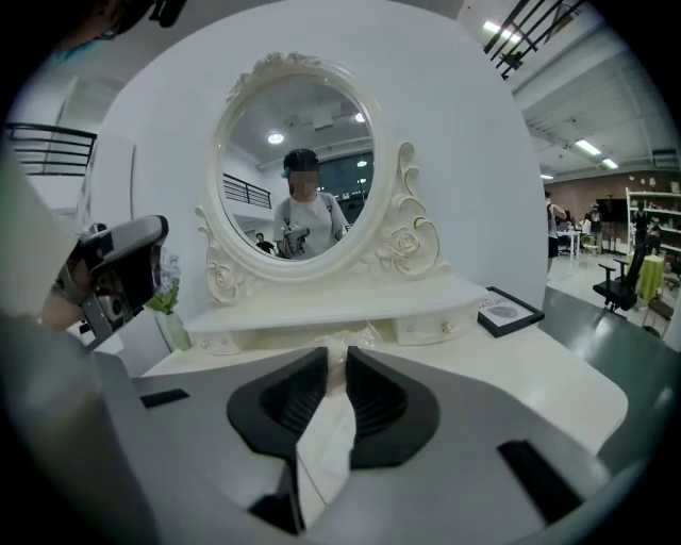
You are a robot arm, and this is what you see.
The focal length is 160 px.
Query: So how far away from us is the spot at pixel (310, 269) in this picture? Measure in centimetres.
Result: 37.7 centimetres.
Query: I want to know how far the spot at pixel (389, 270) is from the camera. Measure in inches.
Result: 14.6 inches.
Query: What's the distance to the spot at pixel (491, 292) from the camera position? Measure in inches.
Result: 14.7 inches.
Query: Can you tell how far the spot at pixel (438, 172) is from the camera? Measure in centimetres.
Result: 30.9 centimetres.
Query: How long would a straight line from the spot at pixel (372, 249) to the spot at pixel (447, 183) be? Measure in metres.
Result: 0.244 metres.
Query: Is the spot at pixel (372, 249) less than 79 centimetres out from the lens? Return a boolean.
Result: True
